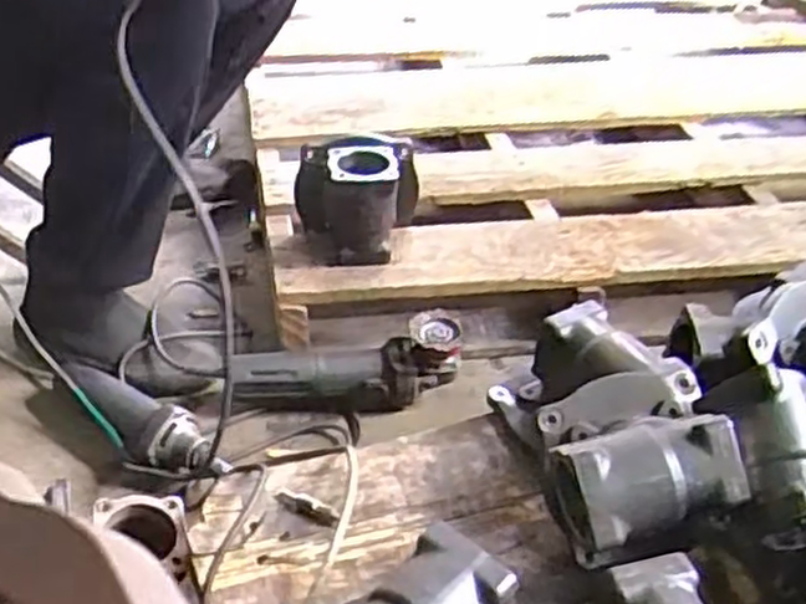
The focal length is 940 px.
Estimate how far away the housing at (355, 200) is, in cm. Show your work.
Opposite edges: (355, 136), (355, 265)
True size: about 15.9 cm
Size in pixels = 265 - 136 = 129 px
Depth = focal length * true size / size in pixels = 940 * 15.9 / 129 = 115.9 cm
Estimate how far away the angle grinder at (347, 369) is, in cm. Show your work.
Opposite edges: (233, 400), (460, 349)
True size: about 27.5 cm
Size in pixels = sqrt((460 - 233)^2 + (400 - 349)^2) = 233 px
Depth = focal length * true size / size in pixels = 940 * 27.5 / 233 = 110.9 cm
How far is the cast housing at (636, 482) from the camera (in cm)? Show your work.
Opposite edges: (556, 513), (744, 462)
True size: about 15.1 cm
Size in pixels = sqrt((744 - 556)^2 + (513 - 462)^2) = 195 px
Depth = focal length * true size / size in pixels = 940 * 15.1 / 195 = 72.8 cm
